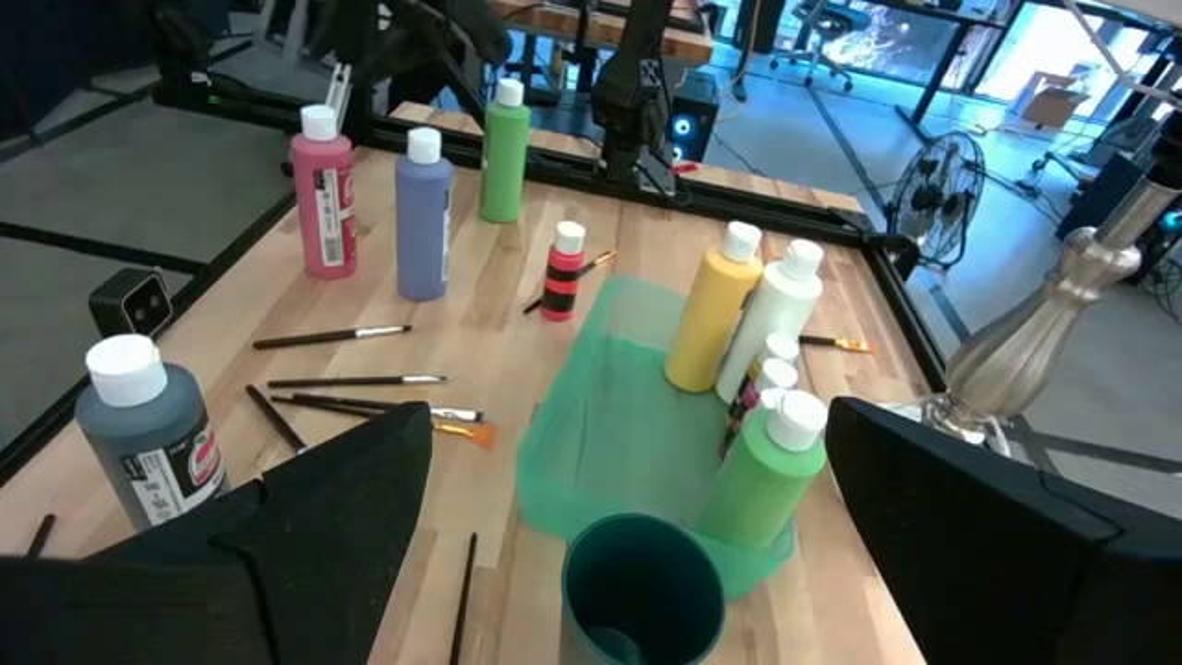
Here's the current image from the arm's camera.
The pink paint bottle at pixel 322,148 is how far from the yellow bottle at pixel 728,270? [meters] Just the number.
0.359
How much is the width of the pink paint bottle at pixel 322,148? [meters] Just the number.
0.047
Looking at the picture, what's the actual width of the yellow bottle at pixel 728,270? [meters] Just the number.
0.042
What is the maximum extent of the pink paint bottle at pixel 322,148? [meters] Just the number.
0.161
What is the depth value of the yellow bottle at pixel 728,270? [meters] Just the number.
0.473
